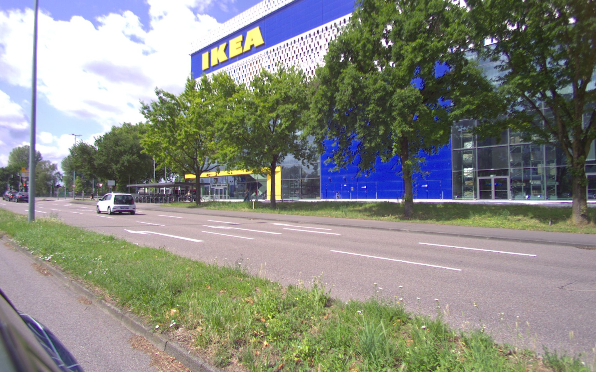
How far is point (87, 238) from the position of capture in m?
8.25

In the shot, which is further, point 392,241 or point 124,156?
point 124,156

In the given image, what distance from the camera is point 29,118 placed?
11.8 metres

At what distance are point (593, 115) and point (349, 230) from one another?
1386 centimetres

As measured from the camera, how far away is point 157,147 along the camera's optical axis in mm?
29869

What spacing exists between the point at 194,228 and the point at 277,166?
1439cm

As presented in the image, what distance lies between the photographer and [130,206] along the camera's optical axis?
20.7 m

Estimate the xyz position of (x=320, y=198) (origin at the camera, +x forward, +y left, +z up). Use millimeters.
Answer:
(42991, -3718, -1807)

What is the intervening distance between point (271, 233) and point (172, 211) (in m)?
20.1

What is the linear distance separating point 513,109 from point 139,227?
62.6 ft

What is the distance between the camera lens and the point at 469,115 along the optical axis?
19332mm

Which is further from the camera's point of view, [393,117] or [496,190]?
[496,190]

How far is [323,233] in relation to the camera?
12599 mm

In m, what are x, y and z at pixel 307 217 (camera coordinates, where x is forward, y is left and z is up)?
(21.08, -0.99, -2.15)

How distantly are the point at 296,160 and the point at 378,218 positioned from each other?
15937 millimetres

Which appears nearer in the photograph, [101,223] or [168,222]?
[101,223]

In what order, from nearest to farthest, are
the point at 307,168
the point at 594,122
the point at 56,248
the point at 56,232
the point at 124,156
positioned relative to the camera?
the point at 56,248
the point at 56,232
the point at 594,122
the point at 307,168
the point at 124,156

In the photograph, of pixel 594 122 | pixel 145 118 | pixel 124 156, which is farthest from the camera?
pixel 124 156

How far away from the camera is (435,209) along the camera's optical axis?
2158cm

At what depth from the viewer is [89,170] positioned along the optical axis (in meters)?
46.7

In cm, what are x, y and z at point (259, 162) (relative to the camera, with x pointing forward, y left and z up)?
(2814, 313, 200)

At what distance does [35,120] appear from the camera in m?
11.9

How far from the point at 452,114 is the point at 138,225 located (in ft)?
52.5
